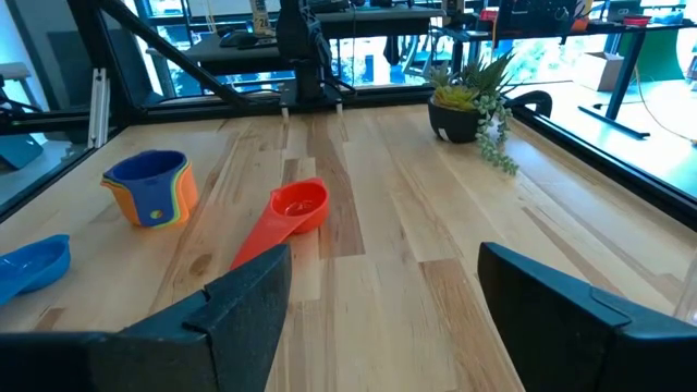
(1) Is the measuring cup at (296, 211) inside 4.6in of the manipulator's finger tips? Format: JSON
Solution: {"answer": false}
